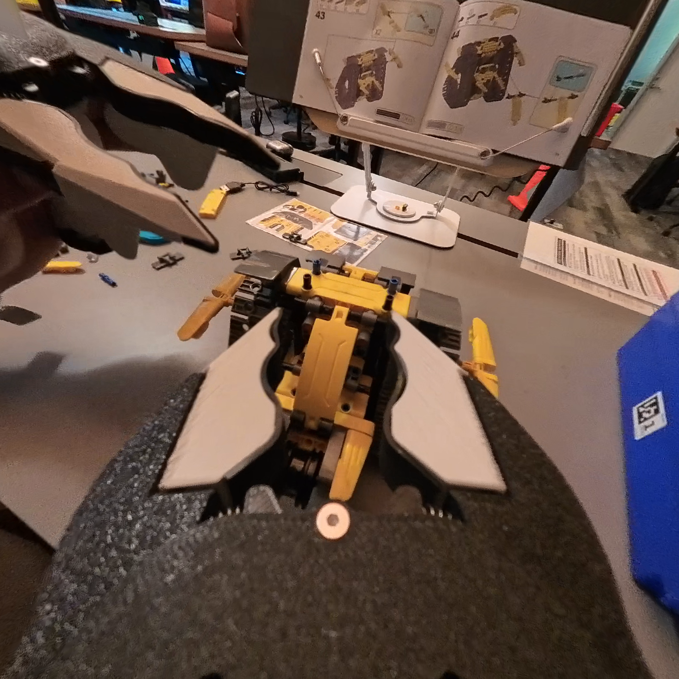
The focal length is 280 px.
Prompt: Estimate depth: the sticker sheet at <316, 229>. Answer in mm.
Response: It's 460 mm away.

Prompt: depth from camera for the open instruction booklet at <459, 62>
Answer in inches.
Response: Depth: 13.1 in.

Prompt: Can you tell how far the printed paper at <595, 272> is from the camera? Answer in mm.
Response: 487 mm from the camera.

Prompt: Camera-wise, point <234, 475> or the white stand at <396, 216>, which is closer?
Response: Point <234, 475>, I think.

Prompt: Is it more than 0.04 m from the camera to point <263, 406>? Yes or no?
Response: Yes

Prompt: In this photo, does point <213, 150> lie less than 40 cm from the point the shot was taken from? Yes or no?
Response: Yes

